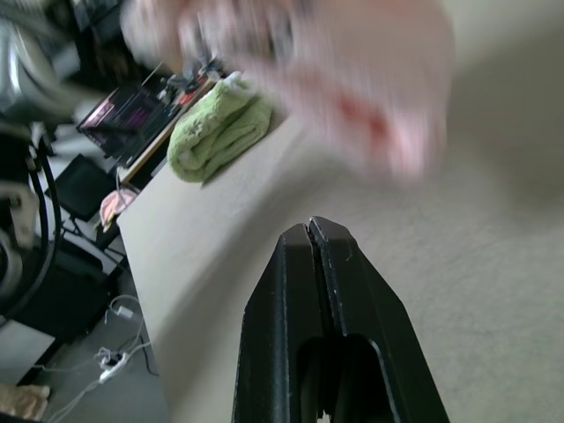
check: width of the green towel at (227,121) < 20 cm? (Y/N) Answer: Y.
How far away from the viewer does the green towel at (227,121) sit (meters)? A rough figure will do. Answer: 0.43 m.
